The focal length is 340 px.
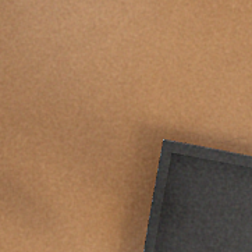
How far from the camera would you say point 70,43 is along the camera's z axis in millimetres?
190

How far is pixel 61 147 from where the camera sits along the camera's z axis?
193mm

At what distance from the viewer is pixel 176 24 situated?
0.601 feet

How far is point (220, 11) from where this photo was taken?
0.591 feet

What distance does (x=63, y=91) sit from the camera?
191 mm

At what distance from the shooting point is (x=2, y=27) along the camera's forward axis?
0.19 metres

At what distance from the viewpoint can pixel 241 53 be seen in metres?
0.18
